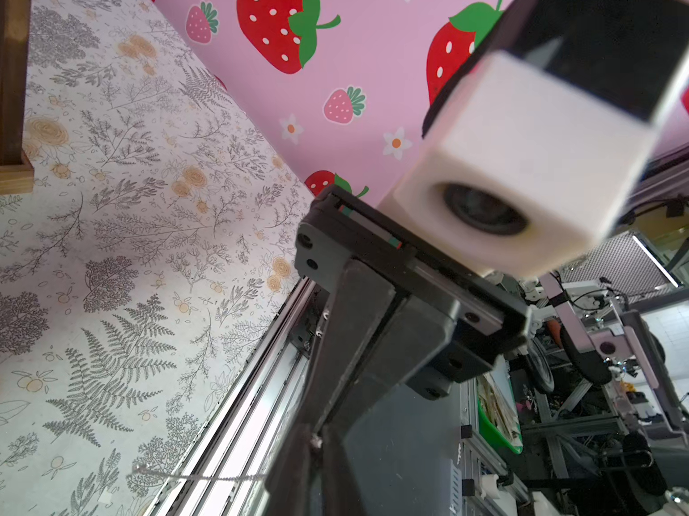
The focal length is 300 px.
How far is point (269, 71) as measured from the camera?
66.9cm

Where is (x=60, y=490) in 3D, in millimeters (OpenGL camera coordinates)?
(-242, -186, -233)

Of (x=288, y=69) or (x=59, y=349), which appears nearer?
(x=59, y=349)

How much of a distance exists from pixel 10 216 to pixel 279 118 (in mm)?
542

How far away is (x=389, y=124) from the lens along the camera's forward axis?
66.6 cm

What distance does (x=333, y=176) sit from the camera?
2.486ft

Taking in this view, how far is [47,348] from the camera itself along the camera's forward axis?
265mm

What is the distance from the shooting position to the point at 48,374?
25.8 centimetres

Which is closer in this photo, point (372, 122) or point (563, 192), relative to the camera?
point (563, 192)

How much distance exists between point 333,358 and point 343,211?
5.5 cm

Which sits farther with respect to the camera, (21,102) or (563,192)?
(21,102)

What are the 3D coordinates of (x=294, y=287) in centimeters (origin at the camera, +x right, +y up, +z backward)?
(-9.3, -5.1, -53.5)

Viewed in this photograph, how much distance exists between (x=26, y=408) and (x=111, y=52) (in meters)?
0.506

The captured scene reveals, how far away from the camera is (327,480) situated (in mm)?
68

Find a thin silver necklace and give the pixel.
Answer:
(202, 477)

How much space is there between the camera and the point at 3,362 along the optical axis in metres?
0.240

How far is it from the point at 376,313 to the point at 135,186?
0.436 m

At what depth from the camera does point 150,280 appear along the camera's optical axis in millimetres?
360
